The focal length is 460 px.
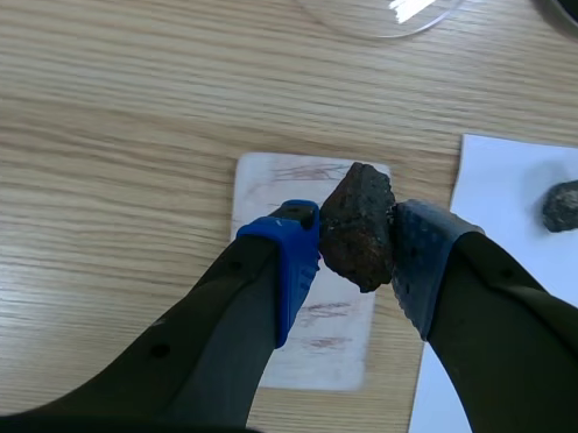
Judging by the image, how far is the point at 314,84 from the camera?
18.8cm

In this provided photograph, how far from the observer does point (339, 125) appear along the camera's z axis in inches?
7.52

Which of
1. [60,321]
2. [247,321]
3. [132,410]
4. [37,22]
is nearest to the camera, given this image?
[132,410]

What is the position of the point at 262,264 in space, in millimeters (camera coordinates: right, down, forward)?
(-6, 11, 101)

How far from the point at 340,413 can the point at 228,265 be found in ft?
0.479

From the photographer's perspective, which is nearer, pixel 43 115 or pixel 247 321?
pixel 247 321

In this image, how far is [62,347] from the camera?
0.204 meters

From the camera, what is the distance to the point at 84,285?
199 millimetres

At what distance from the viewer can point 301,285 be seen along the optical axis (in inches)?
4.93

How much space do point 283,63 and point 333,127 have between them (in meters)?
0.033

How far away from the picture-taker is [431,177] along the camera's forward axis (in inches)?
7.75

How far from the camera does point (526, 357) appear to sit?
8.0 centimetres

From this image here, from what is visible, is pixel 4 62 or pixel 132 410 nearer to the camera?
pixel 132 410

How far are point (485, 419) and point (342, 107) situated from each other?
132 mm

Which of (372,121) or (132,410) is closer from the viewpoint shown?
(132,410)

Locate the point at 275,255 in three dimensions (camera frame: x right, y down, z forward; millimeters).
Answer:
(-3, 9, 108)

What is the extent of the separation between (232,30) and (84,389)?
15.2cm

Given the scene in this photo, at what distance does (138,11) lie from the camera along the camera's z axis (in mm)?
180

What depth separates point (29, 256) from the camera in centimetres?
19.6

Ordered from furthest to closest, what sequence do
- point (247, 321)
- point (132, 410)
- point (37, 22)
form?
point (37, 22), point (247, 321), point (132, 410)

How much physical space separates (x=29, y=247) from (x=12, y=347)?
0.153 feet

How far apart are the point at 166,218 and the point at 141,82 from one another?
0.184 ft

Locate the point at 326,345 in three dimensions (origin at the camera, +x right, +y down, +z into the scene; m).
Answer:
(0.016, 0.055, 0.195)
